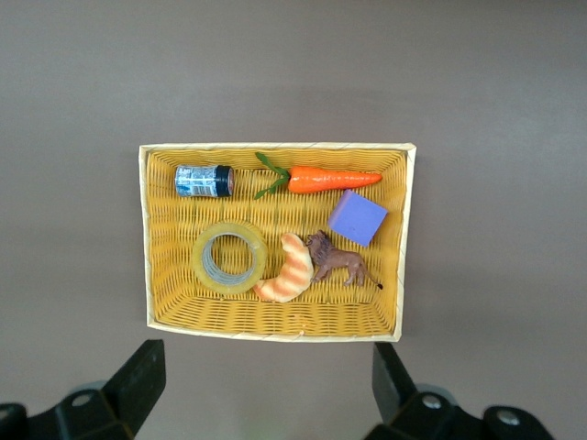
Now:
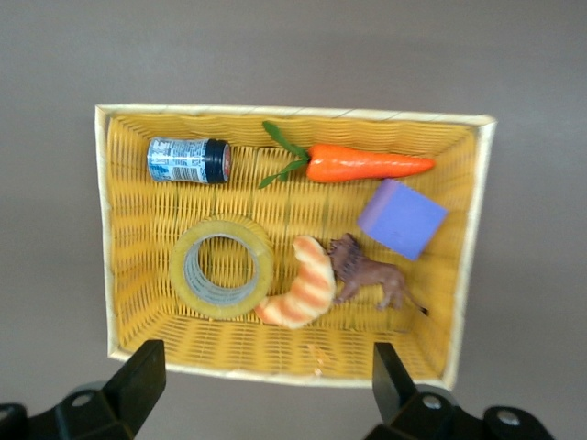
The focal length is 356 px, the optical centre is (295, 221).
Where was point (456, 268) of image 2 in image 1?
[397, 252]
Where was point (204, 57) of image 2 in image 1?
[213, 106]
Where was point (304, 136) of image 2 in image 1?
[285, 161]
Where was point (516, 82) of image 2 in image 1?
[438, 117]
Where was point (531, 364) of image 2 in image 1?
[466, 326]
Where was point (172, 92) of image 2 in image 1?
[190, 131]
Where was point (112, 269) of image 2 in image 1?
[150, 261]
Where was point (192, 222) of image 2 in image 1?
[206, 225]
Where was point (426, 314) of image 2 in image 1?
[381, 288]
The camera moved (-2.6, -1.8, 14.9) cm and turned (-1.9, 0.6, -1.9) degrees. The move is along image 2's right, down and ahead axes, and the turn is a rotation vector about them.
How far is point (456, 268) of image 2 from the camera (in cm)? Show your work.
Same point in image 1: (397, 252)
Lens distortion: small
Without the rotation = (397, 252) rotated by (1.9, -0.6, 1.9) degrees = (392, 243)
Shift in x = 392 - 456 = -64 px
Pixels from centre = 392 - 295 = 97 px
Depth = (focal length * move right - pixels from centre * move ahead) / shift = (356 * (-2.6) - 97 * 14.9) / (-64) = (-925.6 - 1445.3) / (-64) = -2370.9 / (-64) = 37.0 cm
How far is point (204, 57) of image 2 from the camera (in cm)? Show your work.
Same point in image 1: (213, 106)
Lens distortion: small
Without the rotation = (213, 106) rotated by (1.9, -0.6, 1.9) degrees = (212, 90)
Shift in y = 90 - 57 = 33 px
Pixels from centre = 90 - 221 = -131 px
Depth = (focal length * move down - pixels from centre * move ahead) / shift = (356 * (-1.8) - (-131) * 14.9) / 33 = (-640.8 - (-1951.9)) / 33 = 1311.1 / 33 = 39.7 cm
